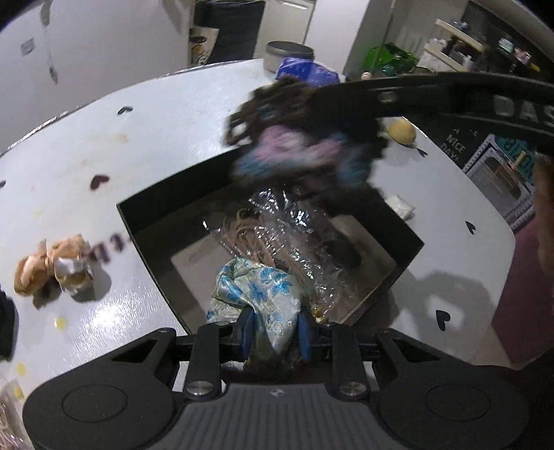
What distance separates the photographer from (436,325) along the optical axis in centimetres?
24.5

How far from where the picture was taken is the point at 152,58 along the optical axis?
2.459ft

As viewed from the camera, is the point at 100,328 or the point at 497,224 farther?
the point at 497,224

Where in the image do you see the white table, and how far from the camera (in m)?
(139, 145), 0.293 m

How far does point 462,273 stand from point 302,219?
0.806 feet

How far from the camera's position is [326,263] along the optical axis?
0.24 meters

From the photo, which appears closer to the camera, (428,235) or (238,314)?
(238,314)

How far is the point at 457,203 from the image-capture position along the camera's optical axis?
1.206 feet

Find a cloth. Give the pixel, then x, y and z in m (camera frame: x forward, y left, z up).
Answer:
[263,305], at (0.134, 0.007, -0.027)

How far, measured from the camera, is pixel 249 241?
0.24 metres

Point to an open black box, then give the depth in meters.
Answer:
(145, 225), 0.202 meters

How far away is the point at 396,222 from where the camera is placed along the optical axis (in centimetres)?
22.1

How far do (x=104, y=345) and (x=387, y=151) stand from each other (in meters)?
0.47

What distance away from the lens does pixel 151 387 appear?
0.06 m

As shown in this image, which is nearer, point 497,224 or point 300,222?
point 300,222

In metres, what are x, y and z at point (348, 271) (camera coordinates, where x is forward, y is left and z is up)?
(0.242, -0.070, -0.018)

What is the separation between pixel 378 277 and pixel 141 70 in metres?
1.15

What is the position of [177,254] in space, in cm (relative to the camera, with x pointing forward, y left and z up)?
(22.8, 9.2, -0.2)

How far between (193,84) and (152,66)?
71.2 centimetres

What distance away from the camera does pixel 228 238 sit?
242 mm
